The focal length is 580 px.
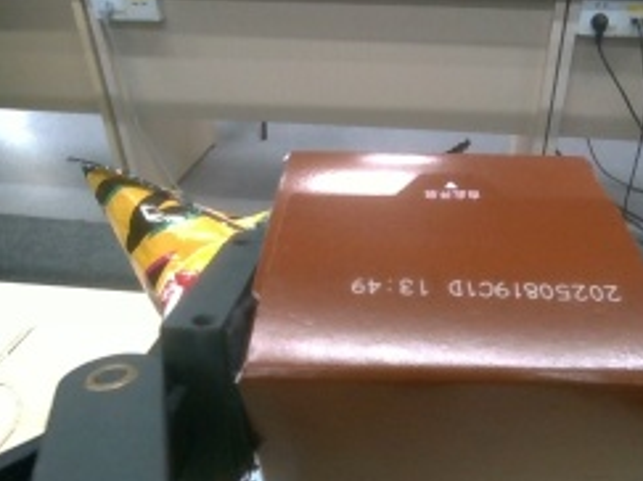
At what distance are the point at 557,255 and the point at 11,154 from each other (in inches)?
95.76

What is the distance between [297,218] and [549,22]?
1365mm

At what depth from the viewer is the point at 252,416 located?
71 mm

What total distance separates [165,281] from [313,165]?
0.125 metres

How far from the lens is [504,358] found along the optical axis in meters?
0.065

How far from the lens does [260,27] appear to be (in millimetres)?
1405

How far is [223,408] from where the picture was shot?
7.4 cm

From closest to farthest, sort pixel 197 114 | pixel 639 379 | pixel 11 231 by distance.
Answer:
pixel 639 379 < pixel 197 114 < pixel 11 231

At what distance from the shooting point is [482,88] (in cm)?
136.8

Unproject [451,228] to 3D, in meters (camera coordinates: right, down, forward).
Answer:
(0.019, -0.002, 0.081)

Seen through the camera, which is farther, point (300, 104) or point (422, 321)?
point (300, 104)

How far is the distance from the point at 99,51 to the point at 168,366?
1.615 meters

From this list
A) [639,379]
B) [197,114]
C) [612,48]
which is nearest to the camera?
[639,379]

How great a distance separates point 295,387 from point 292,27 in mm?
1425

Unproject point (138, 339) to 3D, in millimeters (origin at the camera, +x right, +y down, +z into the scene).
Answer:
(-130, 71, 432)

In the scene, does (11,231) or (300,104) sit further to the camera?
(11,231)

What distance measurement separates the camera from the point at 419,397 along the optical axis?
0.216ft

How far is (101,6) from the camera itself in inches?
56.93

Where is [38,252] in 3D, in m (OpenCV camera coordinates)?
(-0.766, 0.032, 1.664)

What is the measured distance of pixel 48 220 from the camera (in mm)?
1800

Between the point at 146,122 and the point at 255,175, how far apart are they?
40.1 cm

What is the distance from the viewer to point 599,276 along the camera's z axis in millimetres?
73

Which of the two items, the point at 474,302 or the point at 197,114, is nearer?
the point at 474,302
